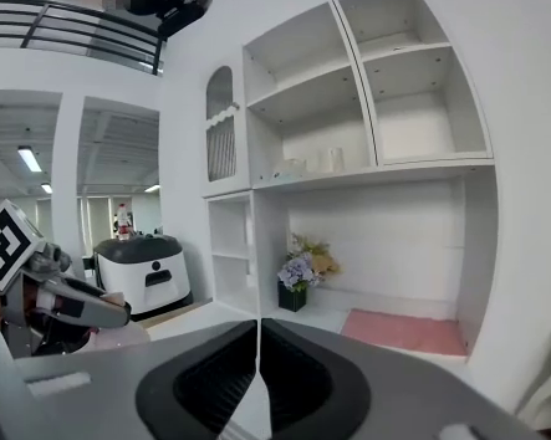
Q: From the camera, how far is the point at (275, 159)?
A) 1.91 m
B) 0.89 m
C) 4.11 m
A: B)
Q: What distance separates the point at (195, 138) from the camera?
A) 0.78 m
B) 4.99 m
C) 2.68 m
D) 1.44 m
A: D)
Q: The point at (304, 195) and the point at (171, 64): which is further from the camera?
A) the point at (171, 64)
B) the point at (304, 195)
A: A)
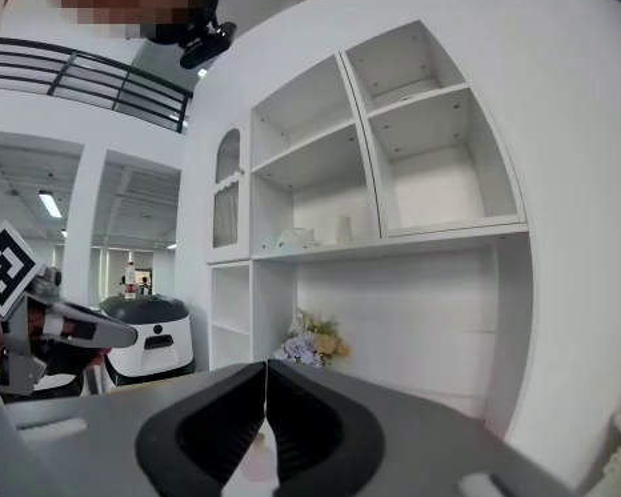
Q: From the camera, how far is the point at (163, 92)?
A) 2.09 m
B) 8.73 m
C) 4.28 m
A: A)
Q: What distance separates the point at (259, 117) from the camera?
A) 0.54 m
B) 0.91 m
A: B)
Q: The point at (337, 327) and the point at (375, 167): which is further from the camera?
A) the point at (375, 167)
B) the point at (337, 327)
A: B)
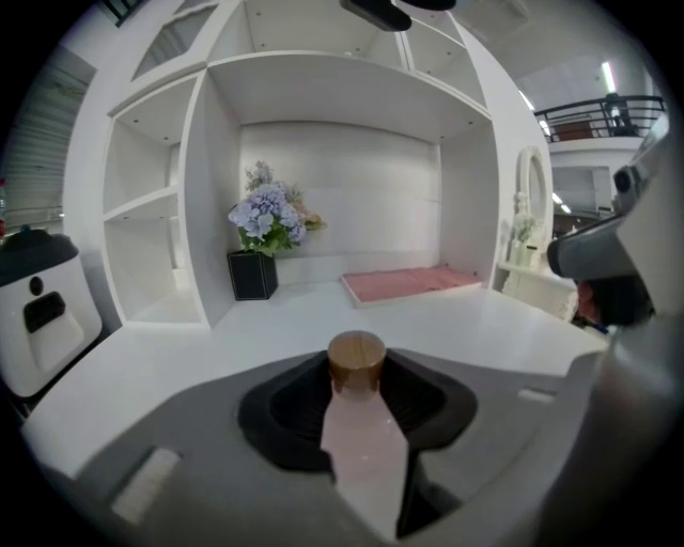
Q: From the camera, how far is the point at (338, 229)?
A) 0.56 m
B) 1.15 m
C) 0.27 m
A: A)
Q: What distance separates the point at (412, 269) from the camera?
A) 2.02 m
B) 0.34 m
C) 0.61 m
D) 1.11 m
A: C)
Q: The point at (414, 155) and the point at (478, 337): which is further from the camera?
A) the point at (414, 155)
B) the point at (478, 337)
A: A)
